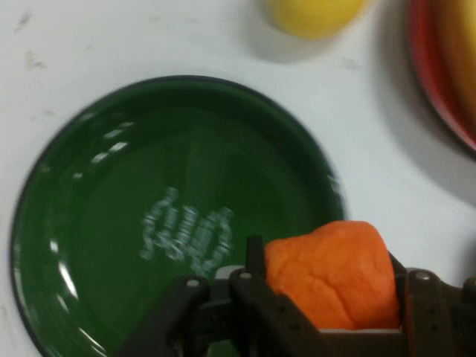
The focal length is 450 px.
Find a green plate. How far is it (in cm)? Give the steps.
Location: (90, 246)
Edges: (12, 283), (291, 116)
Apparent size = sqrt((291 - 12)**2 + (283 - 116)**2) = 325 px
Actual size ~ 22.0 cm
Depth = focal length * actual size / apparent size = 450 * 22.0 / 325 = 30.5 cm
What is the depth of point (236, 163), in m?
0.326
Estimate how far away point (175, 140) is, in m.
0.331
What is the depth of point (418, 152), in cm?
32.1
